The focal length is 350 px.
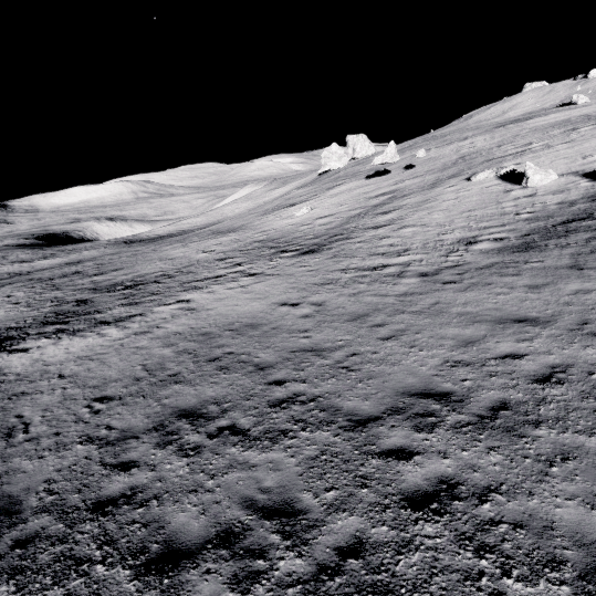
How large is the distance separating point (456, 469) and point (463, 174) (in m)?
30.3

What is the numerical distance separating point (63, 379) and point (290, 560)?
461 inches

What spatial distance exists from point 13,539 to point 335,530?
591 centimetres

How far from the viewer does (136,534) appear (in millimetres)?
5802

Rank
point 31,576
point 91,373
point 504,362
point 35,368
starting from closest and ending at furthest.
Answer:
point 31,576
point 504,362
point 91,373
point 35,368

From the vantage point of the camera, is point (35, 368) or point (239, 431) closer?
point (239, 431)

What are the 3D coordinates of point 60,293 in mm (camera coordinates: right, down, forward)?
(-20754, -359, 30160)

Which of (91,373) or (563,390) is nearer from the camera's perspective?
(563,390)

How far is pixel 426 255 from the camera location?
17.6 m

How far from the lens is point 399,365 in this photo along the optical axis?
9292 millimetres

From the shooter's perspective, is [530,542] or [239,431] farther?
[239,431]

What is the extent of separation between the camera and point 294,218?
38.2 meters

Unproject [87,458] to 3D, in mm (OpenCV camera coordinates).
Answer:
(-4977, 3797, 8076)

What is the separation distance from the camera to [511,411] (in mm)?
6875

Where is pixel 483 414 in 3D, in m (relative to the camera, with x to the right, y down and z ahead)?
(3.62, 2.28, 6.97)

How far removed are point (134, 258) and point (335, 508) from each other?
1717 inches

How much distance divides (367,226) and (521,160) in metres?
13.2

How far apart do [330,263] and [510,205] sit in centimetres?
1082

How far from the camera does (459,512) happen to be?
203 inches

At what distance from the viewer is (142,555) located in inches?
213

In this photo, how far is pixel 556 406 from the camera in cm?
677

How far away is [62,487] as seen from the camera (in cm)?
727

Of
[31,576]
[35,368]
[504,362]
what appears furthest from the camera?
[35,368]
